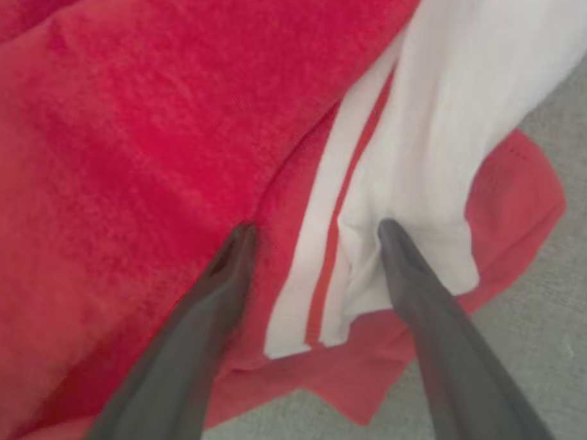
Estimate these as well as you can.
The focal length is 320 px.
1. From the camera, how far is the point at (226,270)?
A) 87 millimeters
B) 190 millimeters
A
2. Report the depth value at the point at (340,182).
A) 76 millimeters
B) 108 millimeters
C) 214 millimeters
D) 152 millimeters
B
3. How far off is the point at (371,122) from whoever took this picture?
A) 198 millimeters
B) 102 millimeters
B
